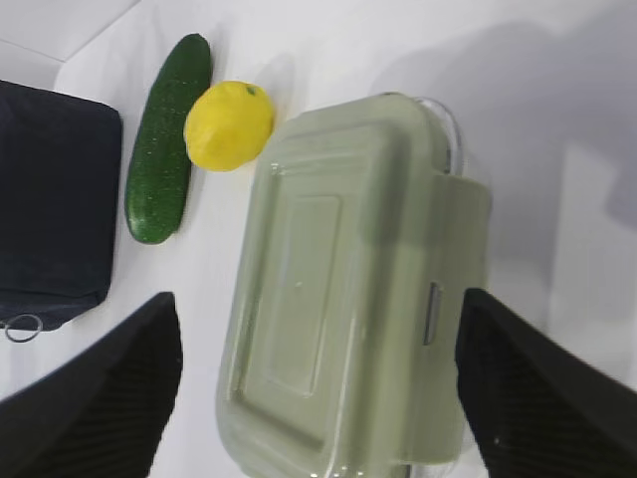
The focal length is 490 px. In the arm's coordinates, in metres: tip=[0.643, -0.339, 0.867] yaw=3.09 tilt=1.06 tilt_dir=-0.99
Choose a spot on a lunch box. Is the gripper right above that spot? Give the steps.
Lunch box: at (348, 250)
Going straight down, the gripper lands at: (388, 333)
Offset right in the image ≈ -0.012 m
Offset up in the image ≈ 0.026 m
Image right, in the arm's axes = (cos(yaw), sin(yaw)) = (cos(3.09), sin(3.09)) = (-0.999, 0.052)
Image up, in the arm's axes = (-sin(yaw), cos(yaw)) = (-0.052, -0.999)
Move = offset right × image right + offset up × image up = -0.012 × (-0.999, 0.052) + 0.026 × (-0.052, -0.999) = (0.011, -0.027) m
Goal = tip + move = (0.643, -0.339) + (0.011, -0.027) = (0.654, -0.366) m
Length of the move = √(0.011² + (-0.027)²) = 0.029 m
Lined up (within 0.02 m)? 0.029 ≥ 0.02, so no
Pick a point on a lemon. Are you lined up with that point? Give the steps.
Lemon: at (230, 123)
Going straight down, the gripper lands at: (388, 333)
Offset right in the image ≈ -0.127 m
Offset up in the image ≈ 0.136 m
Image right, in the arm's axes = (cos(yaw), sin(yaw)) = (cos(3.09), sin(3.09)) = (-0.999, 0.052)
Image up, in the arm's axes = (-sin(yaw), cos(yaw)) = (-0.052, -0.999)
Move = offset right × image right + offset up × image up = -0.127 × (-0.999, 0.052) + 0.136 × (-0.052, -0.999) = (0.120, -0.142) m
Goal = tip + move = (0.643, -0.339) + (0.120, -0.142) = (0.763, -0.481) m
Length of the move = √(0.120² + (-0.142)²) = 0.186 m
Lined up (within 0.02 m)? 0.186 ≥ 0.02, so no
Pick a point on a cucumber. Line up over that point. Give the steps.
Cucumber: at (167, 153)
Going straight down, the gripper lands at: (388, 333)
Offset right in the image ≈ -0.226 m
Offset up in the image ≈ 0.159 m
Image right, in the arm's axes = (cos(yaw), sin(yaw)) = (cos(3.09), sin(3.09)) = (-0.999, 0.052)
Image up, in the arm's axes = (-sin(yaw), cos(yaw)) = (-0.052, -0.999)
Move = offset right × image right + offset up × image up = -0.226 × (-0.999, 0.052) + 0.159 × (-0.052, -0.999) = (0.218, -0.171) m
Goal = tip + move = (0.643, -0.339) + (0.218, -0.171) = (0.861, -0.510) m
Length of the move = √(0.218² + (-0.171)²) = 0.277 m
Lined up before moving (within 0.02 m)? 0.277 ≥ 0.02, so no
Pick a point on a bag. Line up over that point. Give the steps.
Bag: at (50, 209)
Going straight down, the gripper lands at: (388, 333)
Offset right in the image ≈ -0.380 m
Offset up in the image ≈ 0.149 m
Image right, in the arm's axes = (cos(yaw), sin(yaw)) = (cos(3.09), sin(3.09)) = (-0.999, 0.052)
Image up, in the arm's axes = (-sin(yaw), cos(yaw)) = (-0.052, -0.999)
Move = offset right × image right + offset up × image up = -0.380 × (-0.999, 0.052) + 0.149 × (-0.052, -0.999) = (0.372, -0.169) m
Goal = tip + move = (0.643, -0.339) + (0.372, -0.169) = (1.015, -0.508) m
Length of the move = √(0.372² + (-0.169)²) = 0.409 m
Lined up before moving (within 0.02 m)? 0.409 ≥ 0.02, so no
